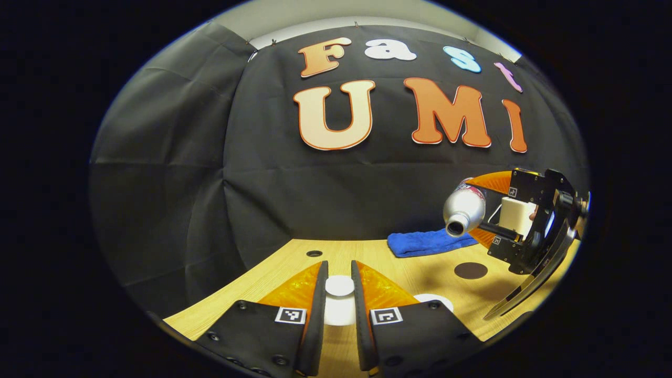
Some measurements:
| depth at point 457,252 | 0.41 meters. |
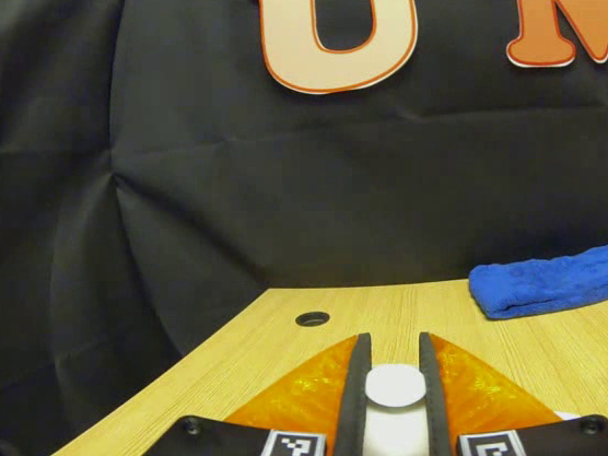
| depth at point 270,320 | 0.56 meters. |
